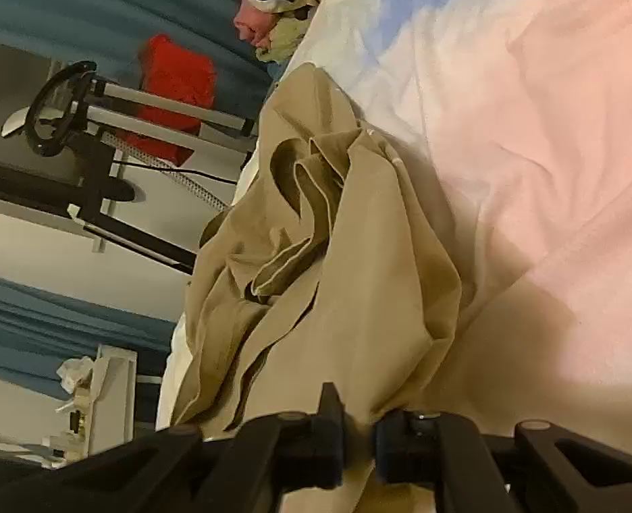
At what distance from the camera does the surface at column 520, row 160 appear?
20.6 cm.

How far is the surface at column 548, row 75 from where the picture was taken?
20.2 cm.

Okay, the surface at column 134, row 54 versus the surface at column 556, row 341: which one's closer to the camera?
The surface at column 556, row 341.

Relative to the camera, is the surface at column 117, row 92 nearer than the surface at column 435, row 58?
No.

